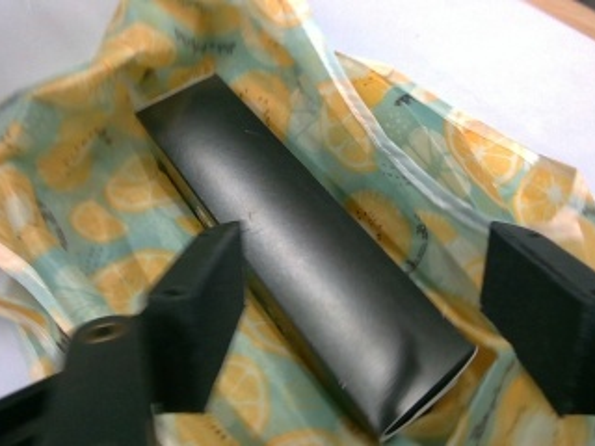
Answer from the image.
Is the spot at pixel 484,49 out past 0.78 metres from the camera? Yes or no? no
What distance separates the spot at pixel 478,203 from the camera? Close to 0.159 metres.
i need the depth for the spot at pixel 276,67 The camera is 0.218 metres from the spot at pixel 276,67.
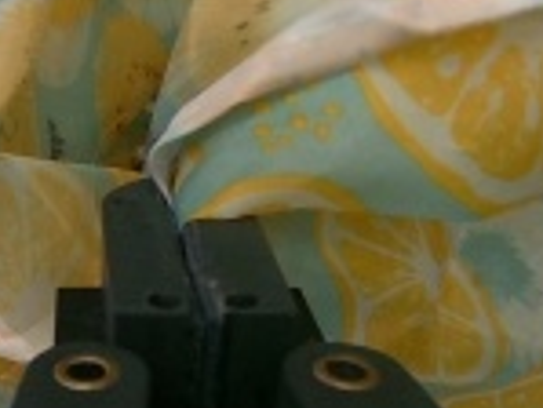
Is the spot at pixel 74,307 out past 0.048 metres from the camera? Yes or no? yes
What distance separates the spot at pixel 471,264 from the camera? Close to 0.149 metres.
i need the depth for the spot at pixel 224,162 The camera is 0.121 metres from the spot at pixel 224,162.
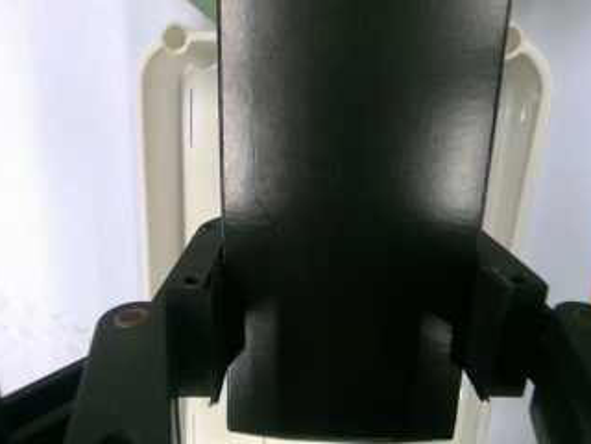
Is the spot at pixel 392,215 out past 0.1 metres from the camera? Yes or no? no
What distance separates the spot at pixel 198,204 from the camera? Close to 0.262 metres.
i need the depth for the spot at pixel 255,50 The camera is 0.073 metres from the spot at pixel 255,50.
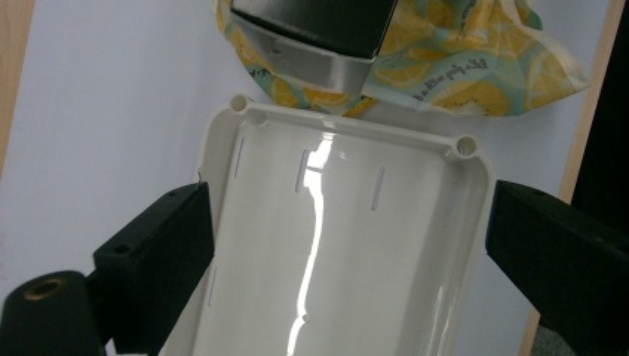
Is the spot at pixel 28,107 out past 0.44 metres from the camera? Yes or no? no
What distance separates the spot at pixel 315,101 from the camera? Close to 0.218 metres.
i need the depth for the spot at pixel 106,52 The camera is 0.303 metres from the spot at pixel 106,52.
